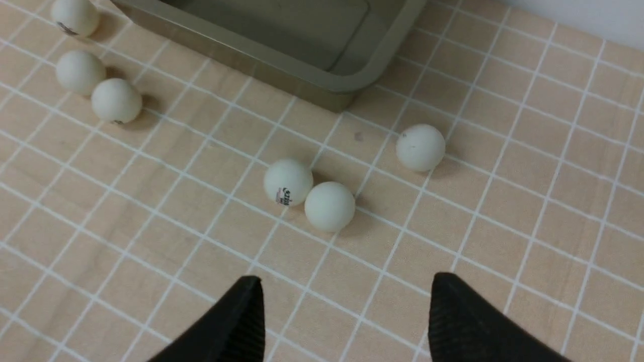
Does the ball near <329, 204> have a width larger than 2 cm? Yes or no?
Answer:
yes
